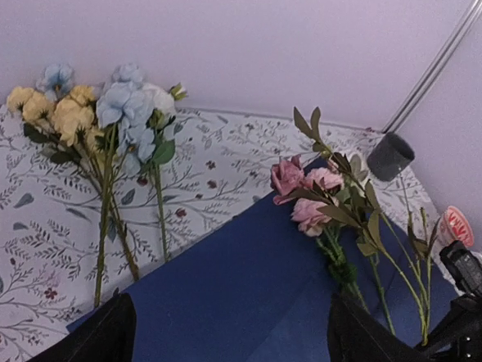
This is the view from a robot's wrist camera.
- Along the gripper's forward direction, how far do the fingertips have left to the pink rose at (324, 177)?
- 32.1cm
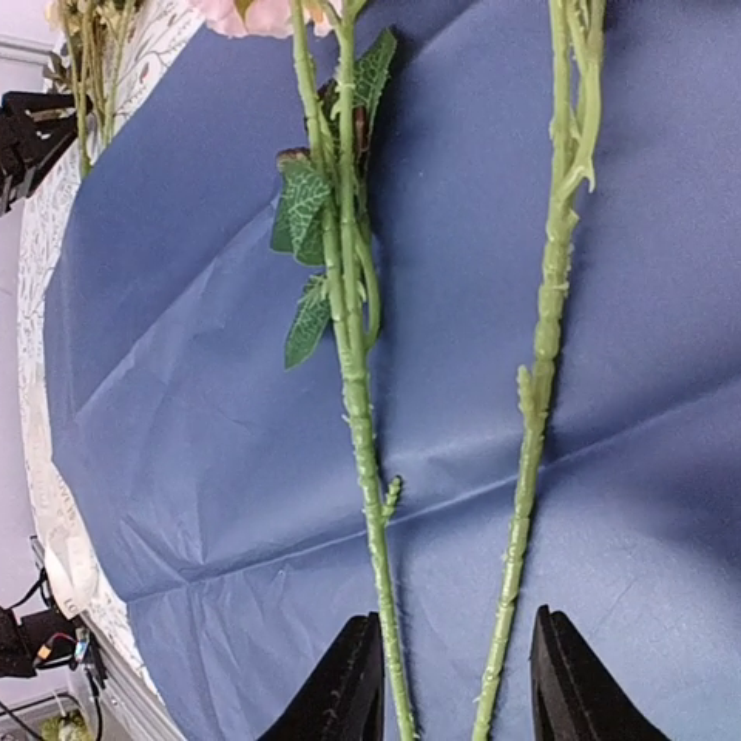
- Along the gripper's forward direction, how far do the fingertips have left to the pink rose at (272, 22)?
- 13.4cm
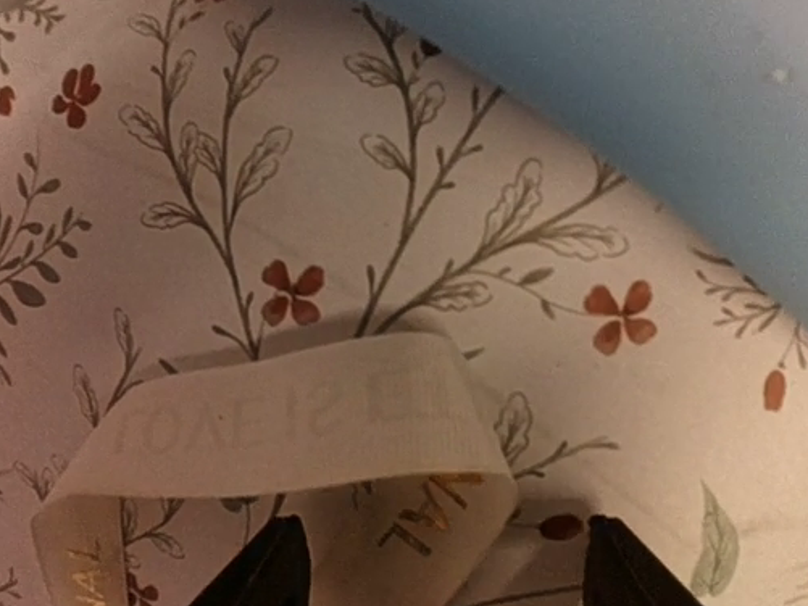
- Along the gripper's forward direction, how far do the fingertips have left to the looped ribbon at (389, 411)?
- 1.1cm
